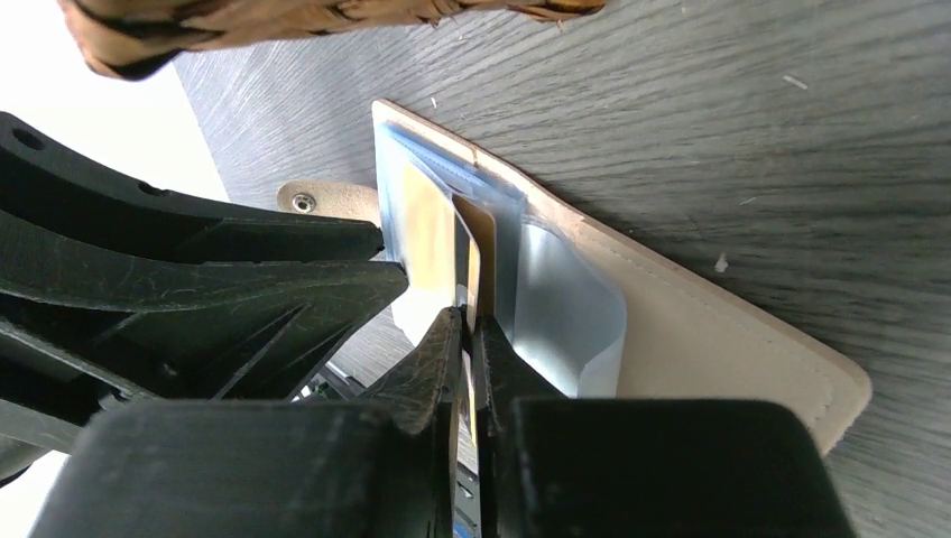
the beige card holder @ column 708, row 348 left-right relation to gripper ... right
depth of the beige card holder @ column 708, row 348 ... 10 cm
